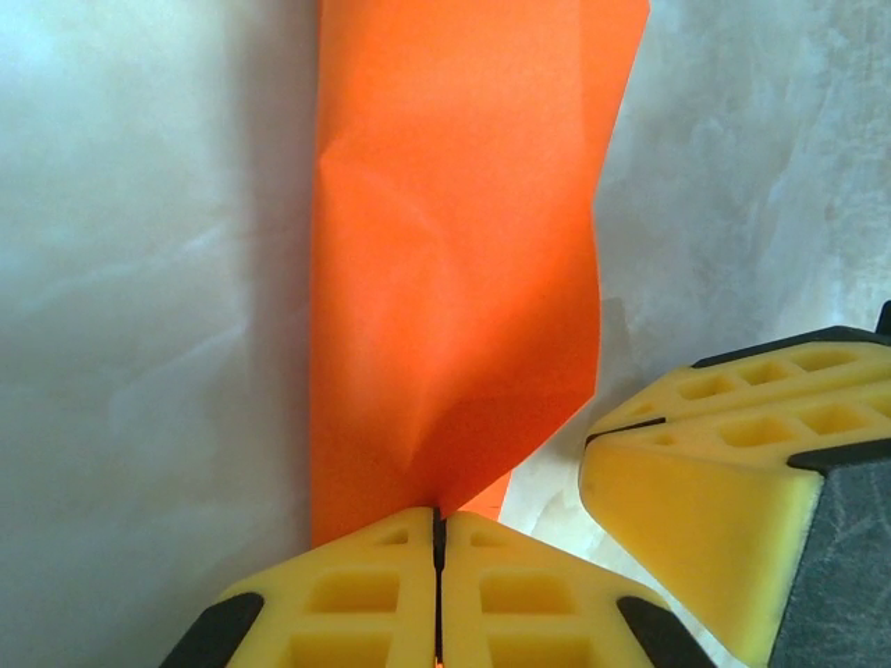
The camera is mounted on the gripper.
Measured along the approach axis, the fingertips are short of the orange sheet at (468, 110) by 1.0 in.
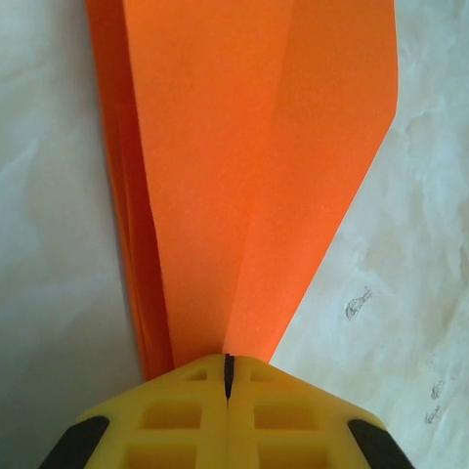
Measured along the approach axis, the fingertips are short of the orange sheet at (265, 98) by 1.2 in.
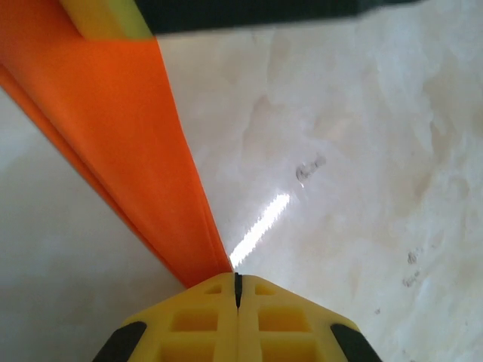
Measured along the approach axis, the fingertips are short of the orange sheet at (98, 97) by 0.4 in.
